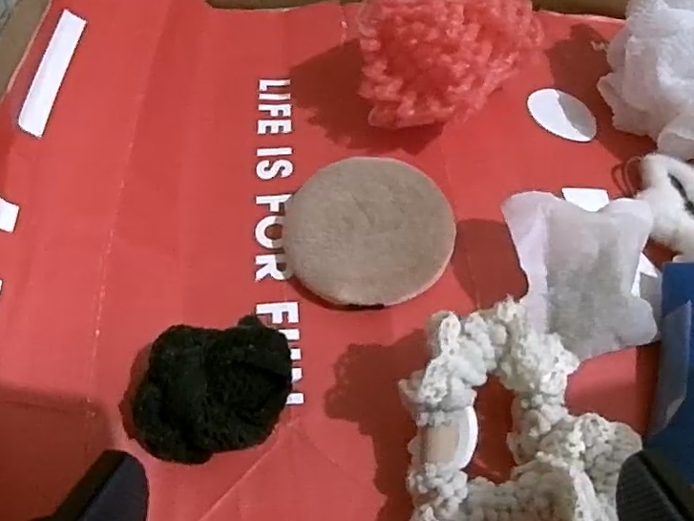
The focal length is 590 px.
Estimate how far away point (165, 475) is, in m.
0.15
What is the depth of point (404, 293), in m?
0.18
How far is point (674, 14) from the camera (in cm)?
19.4
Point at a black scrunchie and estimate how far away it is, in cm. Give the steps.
Position in the image: (212, 392)
Edges: (204, 329), (220, 450)
Apparent size = √((220 − 204)² + (450 − 329)²) = 122 px
Real size ≈ 3.0 cm
Distance from the camera = focal length × real size / apparent size = 590 × 3.0 / 122 = 14.5 cm
